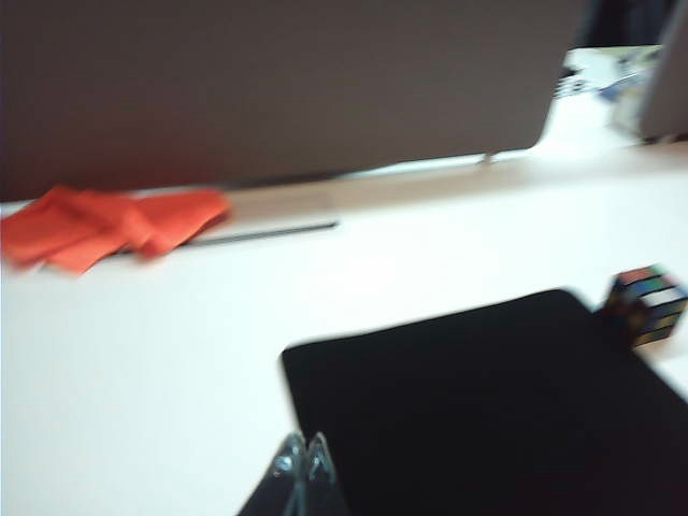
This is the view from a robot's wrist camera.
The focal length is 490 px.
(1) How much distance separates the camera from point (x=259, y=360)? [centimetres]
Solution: 48.7 centimetres.
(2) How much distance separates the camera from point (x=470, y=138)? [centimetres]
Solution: 81.4 centimetres.
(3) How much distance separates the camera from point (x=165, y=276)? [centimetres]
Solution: 58.5 centimetres.
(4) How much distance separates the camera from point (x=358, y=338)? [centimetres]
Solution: 51.4 centimetres.
